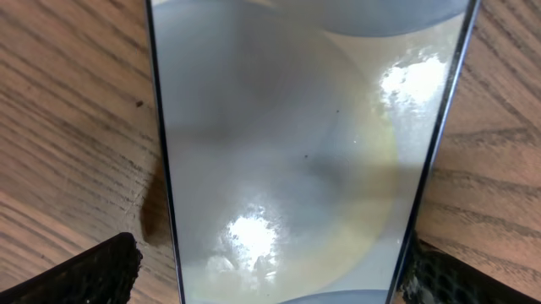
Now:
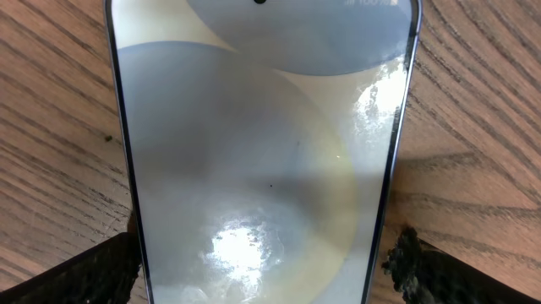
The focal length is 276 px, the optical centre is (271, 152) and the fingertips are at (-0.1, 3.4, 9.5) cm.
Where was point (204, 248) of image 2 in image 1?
[232, 219]
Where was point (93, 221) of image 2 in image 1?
[122, 189]
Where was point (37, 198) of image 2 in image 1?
[69, 163]
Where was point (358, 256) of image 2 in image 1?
[389, 242]
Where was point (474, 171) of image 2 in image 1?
[525, 148]
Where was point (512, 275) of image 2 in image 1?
out of view
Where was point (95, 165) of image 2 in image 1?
[125, 132]
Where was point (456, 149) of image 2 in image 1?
[507, 124]
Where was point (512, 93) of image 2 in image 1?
out of view
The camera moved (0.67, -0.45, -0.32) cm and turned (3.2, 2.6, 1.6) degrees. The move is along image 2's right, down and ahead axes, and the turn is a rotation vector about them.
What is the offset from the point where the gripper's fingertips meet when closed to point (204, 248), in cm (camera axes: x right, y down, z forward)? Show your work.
Match in image 1: (232, 219)
Lens distortion: small
Without the rotation = (232, 219) rotated by (-3.2, -2.6, -1.6) degrees = (221, 237)
Disparity in x = 221 - 204 = 17 px
Pixels from centre = 221 - 271 = -50 px
Depth = (focal length · move right - pixels from centre · move ahead) / disparity = (276 · 0.67 - (-50) · (-0.32)) / 17 = (184.92 - 16) / 17 = 168.92 / 17 = 9.9 cm
Right of the camera = (x - centre x) · depth / focal length = (204 - 271) · 9.9 / 276 = -2.4 cm
Down from the camera = (y - centre y) · depth / focal length = (248 - 152) · 9.9 / 276 = 3.4 cm
From the fingertips = (right, down, depth) - fingertips = (-2.4, 3.4, 9.9) - (-0.1, 3.4, 9.5) = (-2.3, 0.0, 0.4) cm
Between the fingers? maybe
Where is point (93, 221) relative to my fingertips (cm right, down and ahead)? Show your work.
Match in image 1: (122, 189)
Lens distortion: small, but the shift is too small to rely on once the turn is undone
Depth ≈ 9.5 cm
Right of the camera = (x - centre x) · depth / focal length = (93 - 271) · 9.5 / 276 = -6.1 cm
Down from the camera = (y - centre y) · depth / focal length = (221 - 152) · 9.5 / 276 = 2.4 cm
From the fingertips = (right, down, depth) - fingertips = (-6.1, 2.4, 9.5) - (-0.1, 3.4, 9.5) = (-6.0, -1.0, 0.0) cm
Between the fingers? no
